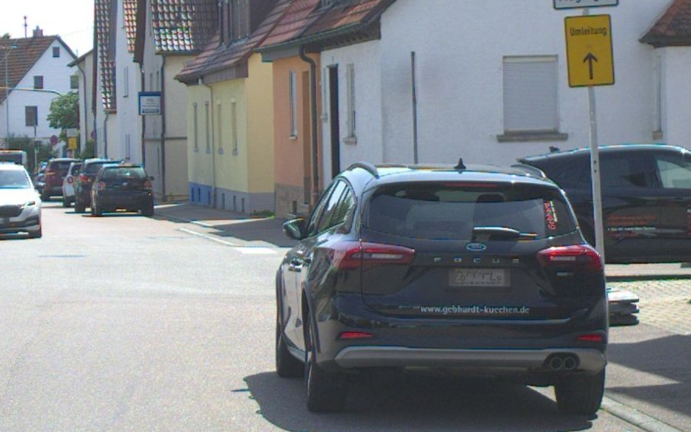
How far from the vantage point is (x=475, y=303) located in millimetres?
15377

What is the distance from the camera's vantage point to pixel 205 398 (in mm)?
17159

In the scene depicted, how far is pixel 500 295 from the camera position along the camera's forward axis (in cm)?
1547

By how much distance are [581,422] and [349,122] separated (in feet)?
124

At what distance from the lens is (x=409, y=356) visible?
600 inches

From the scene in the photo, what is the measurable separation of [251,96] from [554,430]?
5615 centimetres

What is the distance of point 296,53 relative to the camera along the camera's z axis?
194 ft

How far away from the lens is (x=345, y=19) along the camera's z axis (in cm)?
5364

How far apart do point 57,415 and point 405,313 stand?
2355 millimetres

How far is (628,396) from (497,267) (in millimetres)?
2429

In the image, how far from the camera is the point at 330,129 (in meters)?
56.3

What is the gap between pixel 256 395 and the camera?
693 inches

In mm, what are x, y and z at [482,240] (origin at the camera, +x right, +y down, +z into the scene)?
(783, 139, 15386)

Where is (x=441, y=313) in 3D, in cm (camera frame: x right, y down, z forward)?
(55, 55, 1528)

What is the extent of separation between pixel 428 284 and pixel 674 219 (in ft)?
58.8

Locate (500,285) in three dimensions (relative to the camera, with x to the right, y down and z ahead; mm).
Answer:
(896, 398, 15468)

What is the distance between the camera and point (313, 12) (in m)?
60.9

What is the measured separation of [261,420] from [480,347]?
56.4 inches
